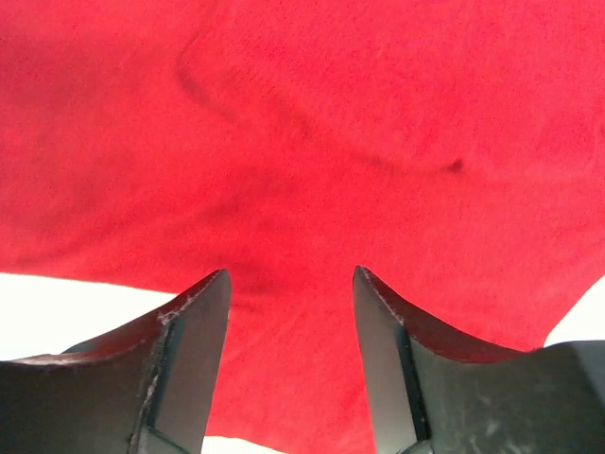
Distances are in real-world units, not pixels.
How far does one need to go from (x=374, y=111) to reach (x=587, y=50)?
0.372ft

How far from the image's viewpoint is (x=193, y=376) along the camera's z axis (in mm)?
100

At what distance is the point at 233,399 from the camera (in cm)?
25.0

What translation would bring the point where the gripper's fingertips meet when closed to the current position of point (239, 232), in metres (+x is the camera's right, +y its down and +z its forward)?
(-0.030, -0.018, 0.055)

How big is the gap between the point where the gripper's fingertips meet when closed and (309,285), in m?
0.075

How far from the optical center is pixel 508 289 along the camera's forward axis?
24.3 centimetres

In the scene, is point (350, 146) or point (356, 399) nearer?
point (350, 146)

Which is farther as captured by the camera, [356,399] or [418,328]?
[356,399]

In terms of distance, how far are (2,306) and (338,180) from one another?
197mm

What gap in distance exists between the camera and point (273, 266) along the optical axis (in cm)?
21.5

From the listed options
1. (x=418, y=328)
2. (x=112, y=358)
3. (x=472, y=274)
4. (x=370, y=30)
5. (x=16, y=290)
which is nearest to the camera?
(x=112, y=358)

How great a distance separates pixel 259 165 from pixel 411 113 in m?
0.082

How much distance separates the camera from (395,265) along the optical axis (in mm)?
226

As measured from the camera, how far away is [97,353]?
0.070m

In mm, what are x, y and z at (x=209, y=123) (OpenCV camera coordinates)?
(-46, -51, 179)

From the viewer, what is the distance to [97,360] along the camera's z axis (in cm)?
6.2

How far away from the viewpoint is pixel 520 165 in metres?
0.210

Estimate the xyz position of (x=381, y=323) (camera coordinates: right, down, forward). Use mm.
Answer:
(20, 24, 98)

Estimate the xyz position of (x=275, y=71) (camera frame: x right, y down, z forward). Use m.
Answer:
(-0.013, -0.074, 0.174)

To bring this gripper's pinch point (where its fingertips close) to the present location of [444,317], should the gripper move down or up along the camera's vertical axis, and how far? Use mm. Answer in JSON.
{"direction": "down", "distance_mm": 38}

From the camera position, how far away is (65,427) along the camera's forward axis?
53 millimetres

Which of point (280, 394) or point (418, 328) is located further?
point (280, 394)

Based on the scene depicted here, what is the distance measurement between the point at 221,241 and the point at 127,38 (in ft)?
0.345

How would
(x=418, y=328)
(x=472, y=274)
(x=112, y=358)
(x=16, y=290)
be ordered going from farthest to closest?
(x=472, y=274) > (x=16, y=290) > (x=418, y=328) > (x=112, y=358)

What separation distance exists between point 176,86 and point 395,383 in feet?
0.509

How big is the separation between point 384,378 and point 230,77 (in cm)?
14.5

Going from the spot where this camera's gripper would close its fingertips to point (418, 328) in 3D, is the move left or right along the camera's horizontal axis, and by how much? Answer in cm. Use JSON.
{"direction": "right", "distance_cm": 3.2}
